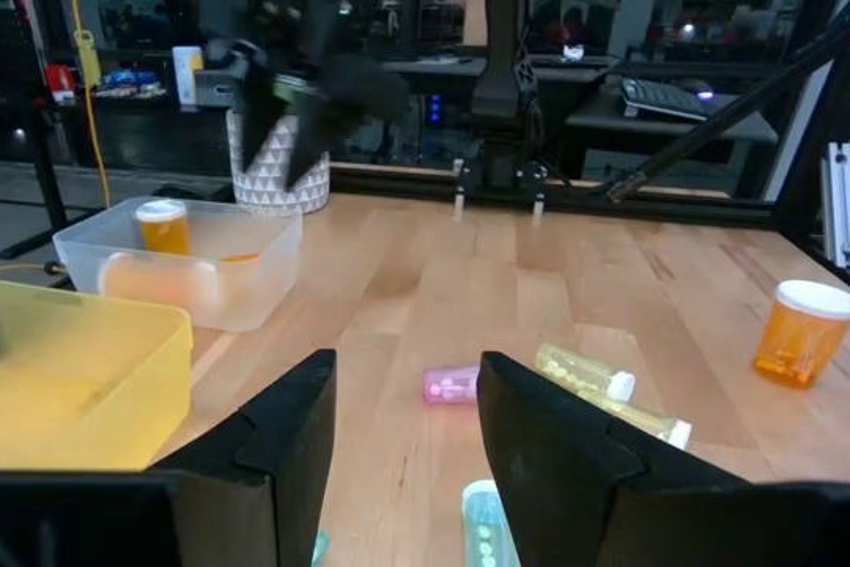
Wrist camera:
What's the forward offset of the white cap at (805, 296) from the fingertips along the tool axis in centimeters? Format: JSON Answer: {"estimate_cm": 23.4}
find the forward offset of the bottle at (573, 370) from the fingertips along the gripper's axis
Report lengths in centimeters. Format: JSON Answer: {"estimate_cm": 22.4}
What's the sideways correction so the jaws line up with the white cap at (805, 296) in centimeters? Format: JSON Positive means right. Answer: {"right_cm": 29.8}
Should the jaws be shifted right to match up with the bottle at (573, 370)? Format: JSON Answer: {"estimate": true}
